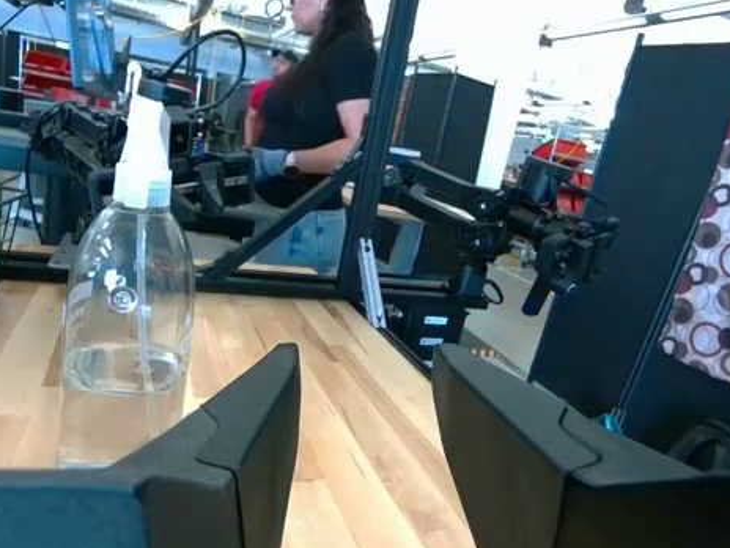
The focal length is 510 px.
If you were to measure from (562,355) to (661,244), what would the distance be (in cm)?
78.0

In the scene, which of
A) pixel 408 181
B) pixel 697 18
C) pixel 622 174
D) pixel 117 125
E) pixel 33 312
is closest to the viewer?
pixel 33 312

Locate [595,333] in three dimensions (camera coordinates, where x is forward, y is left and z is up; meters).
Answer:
(2.679, -1.159, -0.300)

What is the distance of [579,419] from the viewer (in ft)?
0.239

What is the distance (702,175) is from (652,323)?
670 millimetres

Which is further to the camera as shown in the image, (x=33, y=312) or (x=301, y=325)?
(x=301, y=325)

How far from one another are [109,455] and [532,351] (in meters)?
3.437

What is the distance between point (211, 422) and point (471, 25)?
521.7 cm

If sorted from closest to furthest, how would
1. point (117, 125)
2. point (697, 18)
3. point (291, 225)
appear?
point (117, 125) < point (291, 225) < point (697, 18)

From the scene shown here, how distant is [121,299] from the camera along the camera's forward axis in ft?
0.917

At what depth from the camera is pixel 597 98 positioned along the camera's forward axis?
15.443ft

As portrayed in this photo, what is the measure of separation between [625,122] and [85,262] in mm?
2826

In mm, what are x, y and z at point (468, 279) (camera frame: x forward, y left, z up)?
(953, -185, -10)

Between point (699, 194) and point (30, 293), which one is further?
point (699, 194)

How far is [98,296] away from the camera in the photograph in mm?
276

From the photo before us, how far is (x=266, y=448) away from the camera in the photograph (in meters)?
0.070

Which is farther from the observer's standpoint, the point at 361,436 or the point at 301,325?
the point at 301,325

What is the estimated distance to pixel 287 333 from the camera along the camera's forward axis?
2.174 ft

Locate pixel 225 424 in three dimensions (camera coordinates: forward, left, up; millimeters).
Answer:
(68, 19, -20)

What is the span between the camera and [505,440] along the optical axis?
7.5 centimetres

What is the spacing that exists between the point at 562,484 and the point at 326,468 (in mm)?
374

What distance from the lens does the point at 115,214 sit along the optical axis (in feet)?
0.914

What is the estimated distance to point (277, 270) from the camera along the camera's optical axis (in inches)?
34.55
